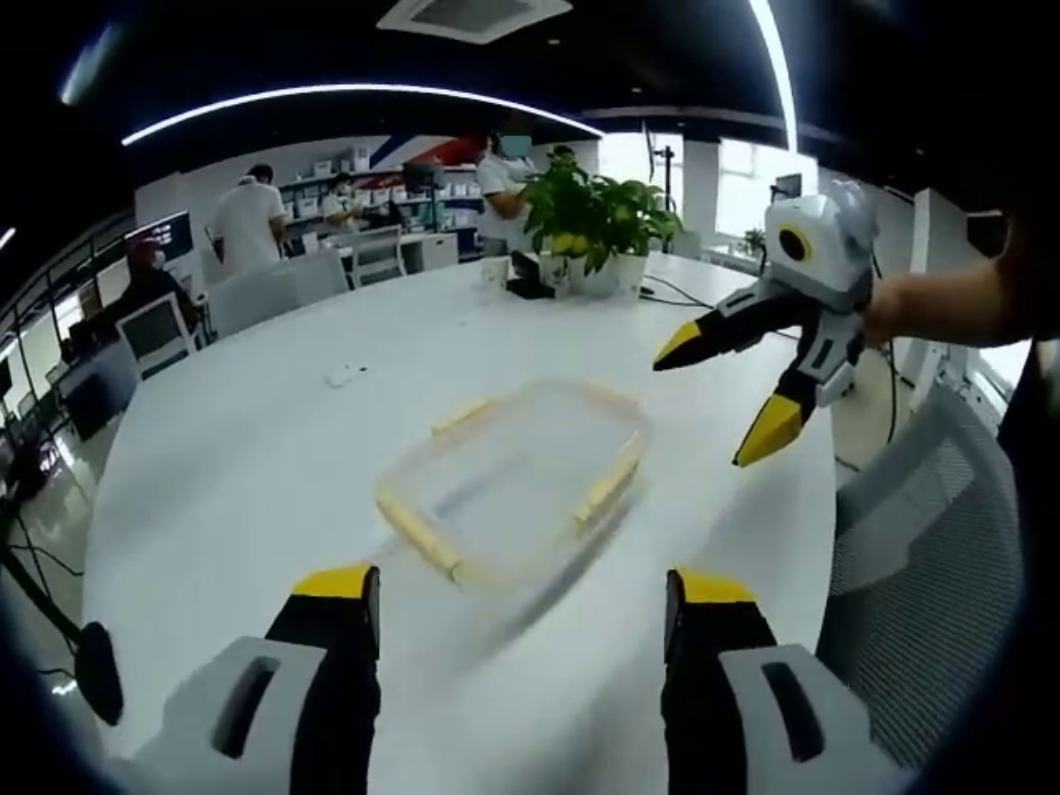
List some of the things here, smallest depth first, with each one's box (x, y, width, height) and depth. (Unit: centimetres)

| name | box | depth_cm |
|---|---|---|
| green potted plant | [523, 154, 158, 141] | 68.7 |
| white chair | [209, 265, 89, 75] | 78.6 |
| white chair | [282, 248, 67, 58] | 89.3 |
| white chair | [336, 225, 71, 63] | 290.8 |
| green potted plant | [744, 227, 21, 31] | 302.5 |
| black computer monitor | [402, 162, 42, 32] | 381.9 |

